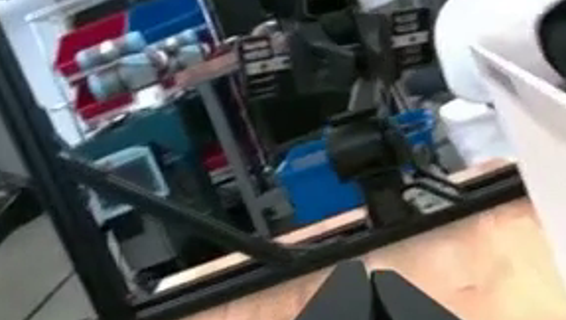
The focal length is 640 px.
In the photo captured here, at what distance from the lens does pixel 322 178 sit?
2.243m

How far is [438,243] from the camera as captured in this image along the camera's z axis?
2.284ft

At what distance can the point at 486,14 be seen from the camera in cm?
179.1

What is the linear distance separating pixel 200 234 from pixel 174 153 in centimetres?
212.1

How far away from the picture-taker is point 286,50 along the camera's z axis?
0.563 meters

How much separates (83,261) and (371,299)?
2.413 feet

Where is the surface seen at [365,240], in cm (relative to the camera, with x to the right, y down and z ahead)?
(9.9, 9.5, 75.1)

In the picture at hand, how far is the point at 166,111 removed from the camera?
9.268 ft

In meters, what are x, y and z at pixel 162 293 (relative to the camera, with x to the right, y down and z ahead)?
(-0.158, 0.176, 0.841)

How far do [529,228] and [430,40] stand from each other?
22.5 centimetres

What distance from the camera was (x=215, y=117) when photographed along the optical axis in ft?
9.121

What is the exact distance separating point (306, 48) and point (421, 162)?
364mm

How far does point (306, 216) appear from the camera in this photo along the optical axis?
2269mm

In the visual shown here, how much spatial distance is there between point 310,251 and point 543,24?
0.525 meters

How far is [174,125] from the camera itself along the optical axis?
283.5 cm

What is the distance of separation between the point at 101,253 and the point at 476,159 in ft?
4.750

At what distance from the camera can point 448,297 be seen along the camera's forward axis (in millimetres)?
569

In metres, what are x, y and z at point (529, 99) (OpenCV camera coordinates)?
(0.098, -0.024, 0.251)
